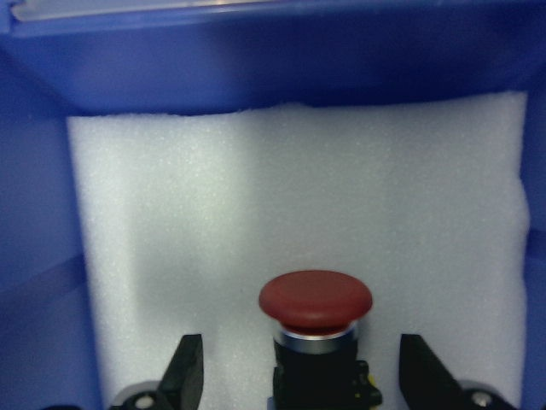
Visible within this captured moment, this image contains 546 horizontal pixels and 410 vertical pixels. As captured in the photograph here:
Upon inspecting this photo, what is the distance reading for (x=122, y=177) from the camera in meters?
0.151

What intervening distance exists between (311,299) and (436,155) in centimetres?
7.3

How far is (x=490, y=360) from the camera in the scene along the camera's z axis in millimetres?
159

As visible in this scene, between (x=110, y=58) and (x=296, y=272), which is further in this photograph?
(x=296, y=272)

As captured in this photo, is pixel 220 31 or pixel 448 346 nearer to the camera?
pixel 220 31

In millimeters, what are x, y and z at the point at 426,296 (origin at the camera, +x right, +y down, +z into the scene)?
(60, 36, 156)

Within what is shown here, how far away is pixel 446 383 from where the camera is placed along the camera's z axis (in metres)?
0.114

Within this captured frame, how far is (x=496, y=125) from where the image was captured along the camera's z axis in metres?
0.147

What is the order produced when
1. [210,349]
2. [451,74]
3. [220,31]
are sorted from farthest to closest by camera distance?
[210,349]
[451,74]
[220,31]

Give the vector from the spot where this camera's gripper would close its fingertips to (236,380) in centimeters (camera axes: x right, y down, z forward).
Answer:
(-2.8, 1.3, 0.1)

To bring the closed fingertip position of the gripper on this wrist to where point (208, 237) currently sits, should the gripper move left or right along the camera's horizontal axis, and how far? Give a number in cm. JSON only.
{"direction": "left", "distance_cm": 3.8}

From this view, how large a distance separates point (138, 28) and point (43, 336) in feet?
0.333

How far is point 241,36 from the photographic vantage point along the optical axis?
117mm

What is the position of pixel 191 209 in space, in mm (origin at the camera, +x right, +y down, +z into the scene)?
(-32, 1, 153)

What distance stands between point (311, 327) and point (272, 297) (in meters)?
0.016

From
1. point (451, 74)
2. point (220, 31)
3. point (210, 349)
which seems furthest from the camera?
point (210, 349)

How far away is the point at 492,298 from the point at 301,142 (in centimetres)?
9.7

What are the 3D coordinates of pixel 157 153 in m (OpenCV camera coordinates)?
(-0.045, -0.020, 0.150)

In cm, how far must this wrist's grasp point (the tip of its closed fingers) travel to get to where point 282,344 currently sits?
3.4

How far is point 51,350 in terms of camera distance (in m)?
0.133

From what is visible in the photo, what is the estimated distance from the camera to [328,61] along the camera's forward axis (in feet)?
0.426

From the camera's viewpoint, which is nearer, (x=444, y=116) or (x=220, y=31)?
(x=220, y=31)

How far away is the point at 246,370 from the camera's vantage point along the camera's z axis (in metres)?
0.161

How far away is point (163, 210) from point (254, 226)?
0.036 meters

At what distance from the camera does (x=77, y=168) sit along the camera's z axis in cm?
15.0

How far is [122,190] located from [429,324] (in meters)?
0.131
